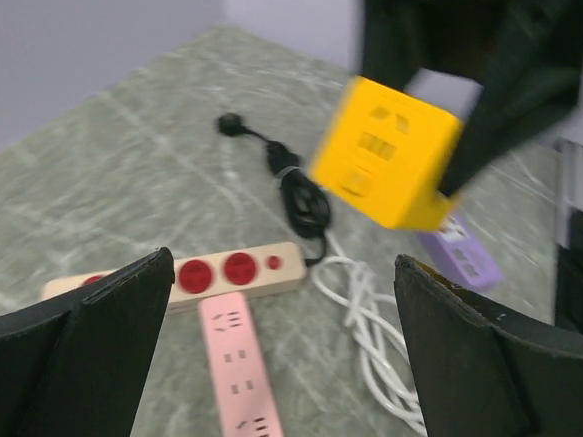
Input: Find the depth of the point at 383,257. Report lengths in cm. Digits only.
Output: 47.3
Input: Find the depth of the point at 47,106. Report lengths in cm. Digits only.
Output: 55.0
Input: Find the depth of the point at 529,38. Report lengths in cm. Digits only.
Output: 14.6
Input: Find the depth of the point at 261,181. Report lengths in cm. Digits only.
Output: 53.1
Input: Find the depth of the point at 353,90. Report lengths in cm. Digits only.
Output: 19.0
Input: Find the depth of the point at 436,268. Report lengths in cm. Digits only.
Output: 47.2
